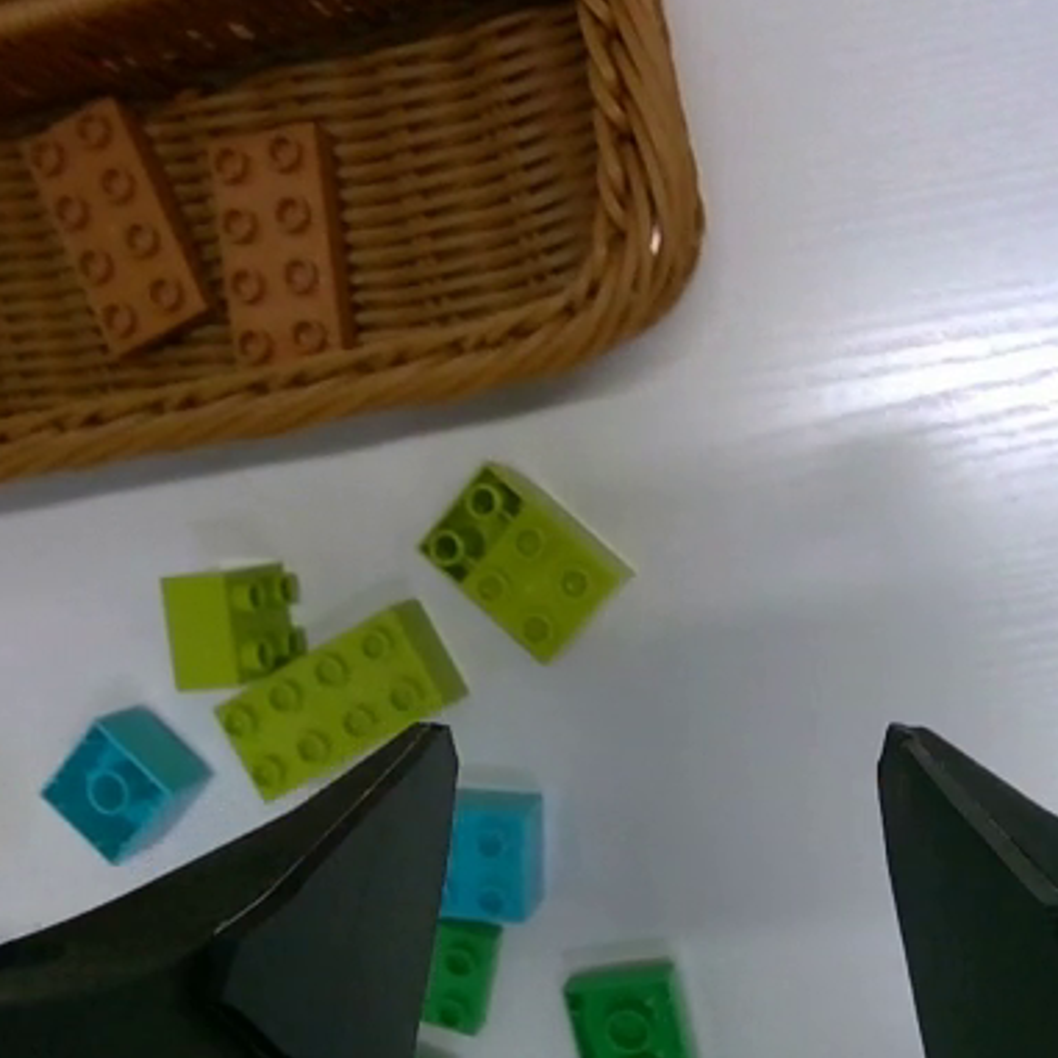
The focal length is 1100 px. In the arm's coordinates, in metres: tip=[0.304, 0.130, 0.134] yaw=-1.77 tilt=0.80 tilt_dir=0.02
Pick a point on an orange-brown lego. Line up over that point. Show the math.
Orange-brown lego: at (98, 176)
Going straight down, the gripper lands at: (788, 629)
Gap right in the picture: about -0.183 m
Gap up in the picture: about 0.122 m
Picture right, in the arm's axes = (cos(yaw), sin(yaw)) = (cos(-1.77), sin(-1.77)) = (-0.198, -0.980)
Picture up, in the arm's axes = (-sin(yaw), cos(yaw)) = (0.980, -0.198)
Move = gap right * picture right + gap up * picture up = -0.183 * (-0.198, -0.980) + 0.122 * (0.980, -0.198) = (0.156, 0.155) m
Target = tip + move = (0.304, 0.130) + (0.156, 0.155) = (0.460, 0.285) m
Distance to move = sqrt(0.156^2 + 0.155^2) = 0.220 m
Lined up to begin with (within 0.02 m)? 0.220 >= 0.02, so no
